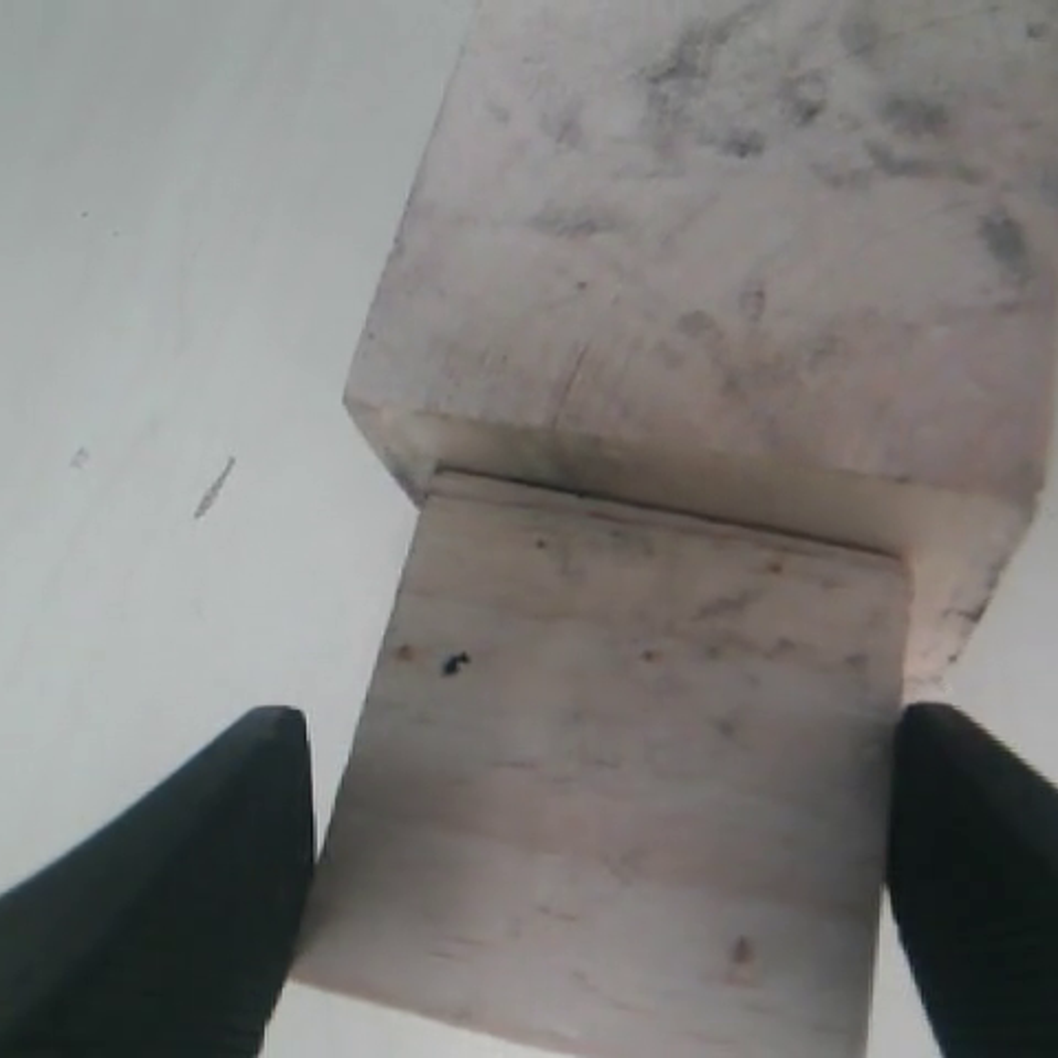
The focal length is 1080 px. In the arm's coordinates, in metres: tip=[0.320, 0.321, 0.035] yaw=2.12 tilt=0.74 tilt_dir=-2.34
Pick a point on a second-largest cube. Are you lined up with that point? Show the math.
Second-largest cube: at (622, 816)
Spot straight below the gripper: (610, 791)
Error right in the image ~ 0.003 m
Error up in the image ~ -0.003 m
Image right, in the arm's axes = (cos(yaw), sin(yaw)) = (cos(2.12), sin(2.12)) = (-0.522, 0.853)
Image up, in the arm's axes = (-sin(yaw), cos(yaw)) = (-0.853, -0.522)
Move = error right * image right + error up * image up = 0.003 * (-0.522, 0.853) + (-0.003) * (-0.853, -0.522) = (0.001, 0.004) m
Goal = tip + move = (0.320, 0.321) + (0.001, 0.004) = (0.321, 0.325) m
Distance to move = sqrt(0.001**2 + 0.004**2) = 0.004 m
Lined up (within 0.02 m)? 0.004 < 0.02, so yes
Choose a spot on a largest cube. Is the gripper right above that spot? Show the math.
Largest cube: at (754, 241)
Spot straight below the gripper: (610, 791)
Error right in the image ~ 0.019 m
Error up in the image ~ 0.056 m
Image right, in the arm's axes = (cos(yaw), sin(yaw)) = (cos(2.12), sin(2.12)) = (-0.522, 0.853)
Image up, in the arm's axes = (-sin(yaw), cos(yaw)) = (-0.853, -0.522)
Move = error right * image right + error up * image up = 0.019 * (-0.522, 0.853) + 0.056 * (-0.853, -0.522) = (-0.058, -0.013) m
Goal = tip + move = (0.320, 0.321) + (-0.058, -0.013) = (0.262, 0.308) m
Distance to move = sqrt((-0.058)**2 + (-0.013)**2) = 0.059 m
Lined up (within 0.02 m)? 0.059 >= 0.02, so no
